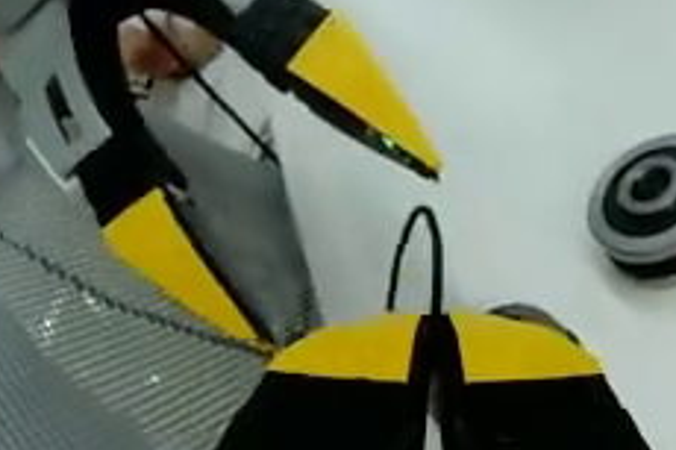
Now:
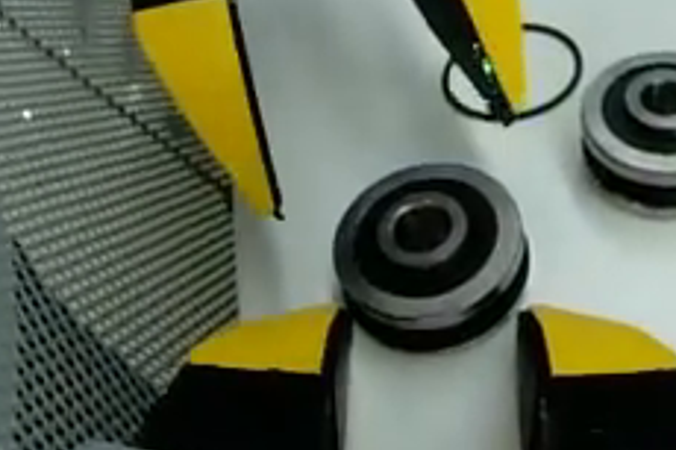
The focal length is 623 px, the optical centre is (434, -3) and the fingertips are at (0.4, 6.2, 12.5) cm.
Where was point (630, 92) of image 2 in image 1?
[621, 193]
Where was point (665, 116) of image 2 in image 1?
[656, 199]
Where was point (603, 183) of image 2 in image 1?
[627, 272]
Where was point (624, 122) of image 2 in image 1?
[624, 219]
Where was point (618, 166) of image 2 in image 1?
[630, 255]
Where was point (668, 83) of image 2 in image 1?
[650, 170]
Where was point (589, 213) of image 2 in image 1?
[622, 299]
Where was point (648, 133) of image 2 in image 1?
[646, 220]
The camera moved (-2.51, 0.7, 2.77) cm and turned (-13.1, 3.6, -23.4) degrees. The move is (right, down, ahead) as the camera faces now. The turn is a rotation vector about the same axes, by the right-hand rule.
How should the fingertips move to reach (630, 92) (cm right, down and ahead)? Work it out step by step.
In image 1: (621, 193)
Lens distortion: significant, but it mostly cancels in the depth
Without the rotation = (621, 193) rotated by (13.1, -3.6, 23.4) degrees = (512, 92)
Shift in x = 512 - 630 = -118 px
Pixels from centre = 512 - 434 = 78 px
Depth = (focal length * move right - pixels from centre * move ahead) / shift = (623 * (-2.51) - 78 * 2.77) / (-118) = (-1563.73 - 216.06) / (-118) = -1779.79 / (-118) = 15.1 cm
Right of the camera ≈ 5.0 cm
Down from the camera ≈ 2.4 cm
From the fingertips = (right, down, depth) - fingertips = (5.0, 2.4, 15.1) - (0.4, 6.2, 12.5) = (4.6, -3.8, 2.6) cm
Would closing now pinch that exact spot? no
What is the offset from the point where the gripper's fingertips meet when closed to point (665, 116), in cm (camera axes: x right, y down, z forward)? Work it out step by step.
In image 1: (656, 199)
Lens distortion: significant, but it mostly cancels in the depth
Without the rotation = (656, 199) rotated by (13.1, -3.6, 23.4) degrees = (539, 109)
Shift in x = 539 - 665 = -126 px
Pixels from centre = 539 - 434 = 105 px
Depth = (focal length * move right - pixels from centre * move ahead) / shift = (623 * (-2.51) - 105 * 2.77) / (-126) = (-1563.73 - 290.85) / (-126) = -1854.58 / (-126) = 14.7 cm
Right of the camera ≈ 5.8 cm
Down from the camera ≈ 3.0 cm
From the fingertips = (right, down, depth) - fingertips = (5.8, 3.0, 14.7) - (0.4, 6.2, 12.5) = (5.4, -3.2, 2.2) cm
Would closing now pinch that exact spot? no
